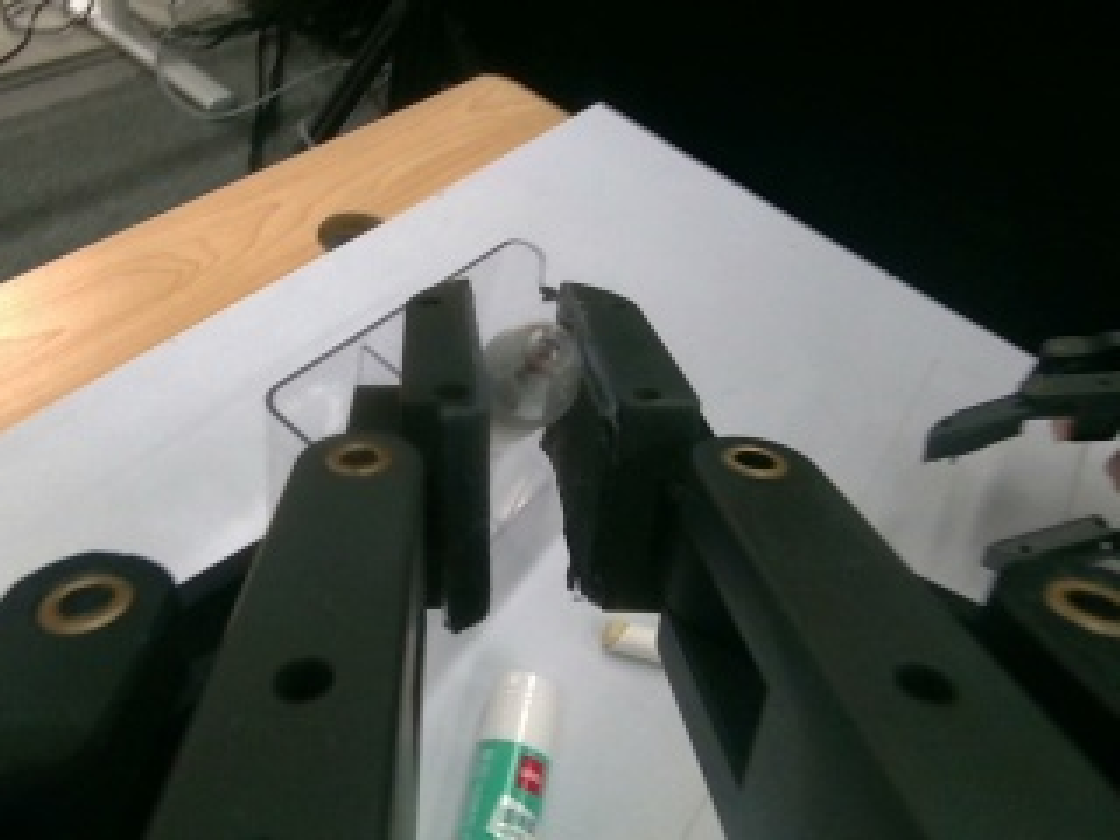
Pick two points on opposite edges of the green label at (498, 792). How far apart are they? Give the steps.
Real size: about 2.3 cm
Endpoints: (469, 786), (541, 801)
Size in the image = sqrt((541 - 469)^2 + (801 - 786)^2) = 74 px
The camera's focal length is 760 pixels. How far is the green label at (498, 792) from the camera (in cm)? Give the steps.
Depth = focal length * real size / size in the image = 760 * 2.3 / 74 = 23.6 cm
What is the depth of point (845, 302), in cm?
49.1
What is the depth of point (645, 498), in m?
0.091
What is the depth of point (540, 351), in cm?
10.4
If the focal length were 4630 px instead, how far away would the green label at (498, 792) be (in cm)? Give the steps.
Depth = focal length * real size / size in the image = 4630 * 2.3 / 74 = 143.9 cm
